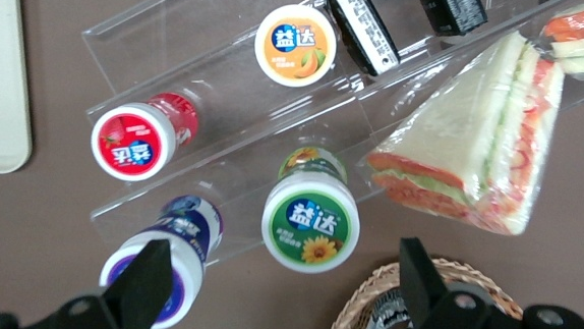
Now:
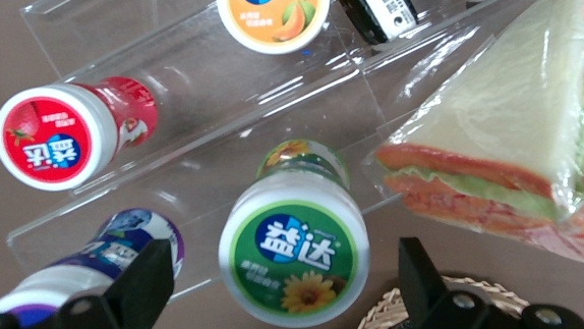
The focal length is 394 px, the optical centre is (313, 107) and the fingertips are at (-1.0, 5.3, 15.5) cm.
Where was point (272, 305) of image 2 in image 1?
[295, 257]
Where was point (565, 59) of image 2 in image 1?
[487, 103]
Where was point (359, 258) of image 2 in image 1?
[352, 228]
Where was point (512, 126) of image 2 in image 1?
[450, 146]
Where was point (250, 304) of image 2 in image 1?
[281, 256]
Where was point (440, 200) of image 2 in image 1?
[410, 193]
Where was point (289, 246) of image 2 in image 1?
[308, 219]
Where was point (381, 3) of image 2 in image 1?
[373, 48]
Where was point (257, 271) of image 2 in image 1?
[287, 235]
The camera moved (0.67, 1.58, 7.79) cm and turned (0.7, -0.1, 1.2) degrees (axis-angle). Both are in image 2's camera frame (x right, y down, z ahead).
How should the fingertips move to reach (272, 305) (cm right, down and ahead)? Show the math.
Match in image 1: (295, 257)
Lens distortion: small
With the camera's turn undone = (295, 257) rotated by (-0.7, 0.1, -1.2) degrees = (299, 263)
Parallax in y = 263 - 305 = -42 px
Pixels from centre = 263 - 107 = 156 px
Depth = (focal length * move down - pixels from centre * move ahead) / parallax = (394 * 1.58 - 156 * 7.79) / (-42) = (622.52 - 1215.24) / (-42) = -592.72 / (-42) = 14.1 cm
Right of the camera = (x - centre x) * depth / focal length = (272 - 313) * 14.1 / 394 = -1.5 cm
Down from the camera = (y - centre y) * depth / focal length = (305 - 107) * 14.1 / 394 = 7.1 cm
Offset = (right, down, depth) - fingertips = (-1.5, 7.1, 14.1) - (-1.0, 5.3, 15.5) = (-0.5, 1.8, -1.4) cm
Would the fingertips close on that exact spot? maybe
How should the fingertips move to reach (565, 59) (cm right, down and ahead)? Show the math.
Match in image 1: (487, 103)
Lens distortion: small
With the camera's turn undone = (487, 103) rotated by (-0.7, 0.1, -1.2) degrees = (488, 104)
Parallax in x = 488 - 565 = -77 px
Pixels from centre = 488 - 313 = 175 px
Depth = (focal length * move right - pixels from centre * move ahead) / parallax = (394 * 0.67 - 175 * 7.79) / (-77) = (263.98 - 1363.25) / (-77) = -1099.27 / (-77) = 14.3 cm
Right of the camera = (x - centre x) * depth / focal length = (565 - 313) * 14.3 / 394 = 9.1 cm
Down from the camera = (y - centre y) * depth / focal length = (59 - 107) * 14.3 / 394 = -1.7 cm
Offset = (right, down, depth) - fingertips = (9.1, -1.7, 14.3) - (-1.0, 5.3, 15.5) = (10.1, -7.0, -1.2) cm
Would the fingertips close on that exact spot? no
